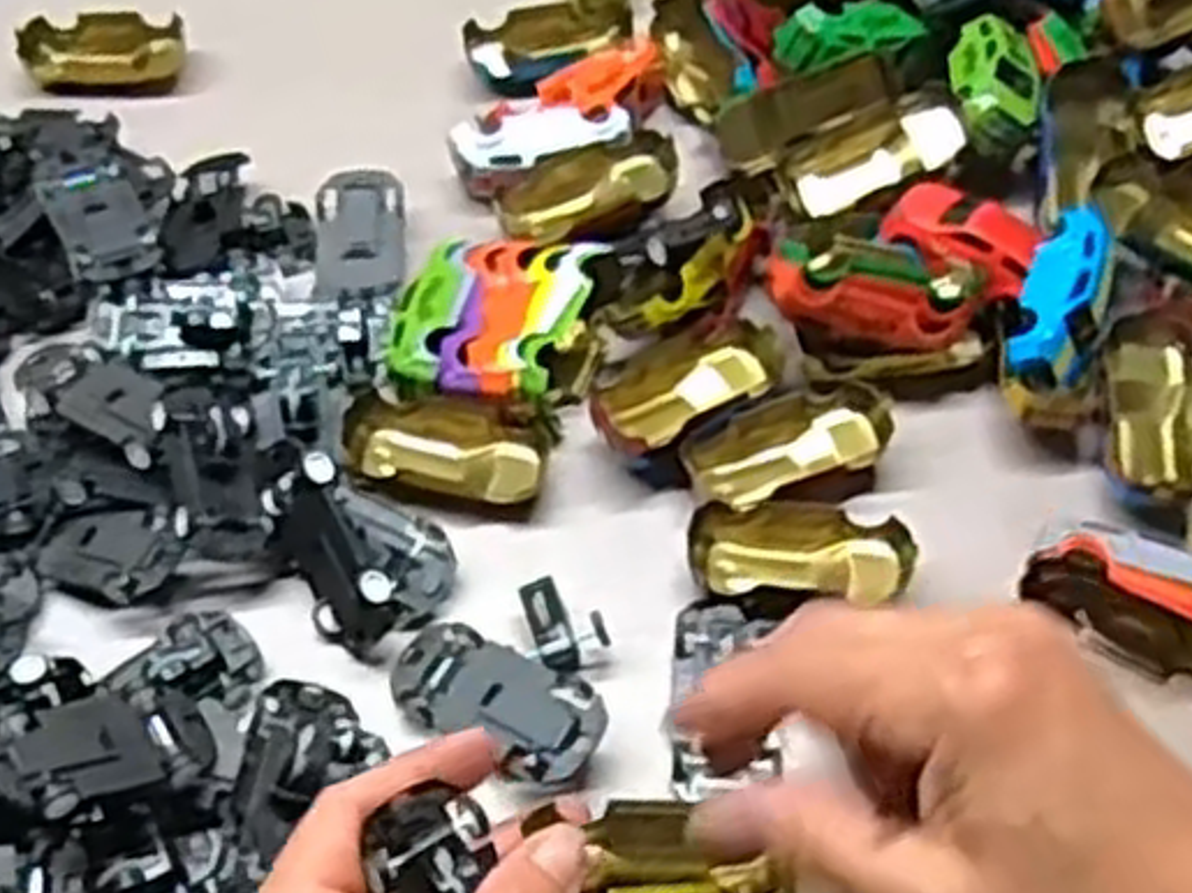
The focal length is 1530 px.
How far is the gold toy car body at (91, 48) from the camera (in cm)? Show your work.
Edge pixels: (16, 52), (187, 52)
Actual span ≈ 6.7 cm
Apparent span = 187 - 16 = 171 px
Depth = focal length × actual span / apparent span = 1530 × 6.7 / 171 = 59.9 cm
